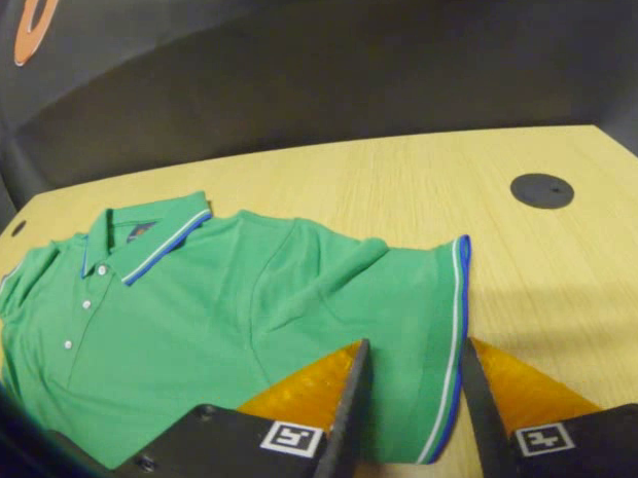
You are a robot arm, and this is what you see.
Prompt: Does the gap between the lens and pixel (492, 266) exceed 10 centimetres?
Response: Yes

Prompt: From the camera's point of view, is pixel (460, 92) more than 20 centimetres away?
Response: Yes

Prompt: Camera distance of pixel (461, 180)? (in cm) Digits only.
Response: 25

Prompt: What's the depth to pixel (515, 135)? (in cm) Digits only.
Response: 29

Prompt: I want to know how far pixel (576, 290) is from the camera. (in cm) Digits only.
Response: 14

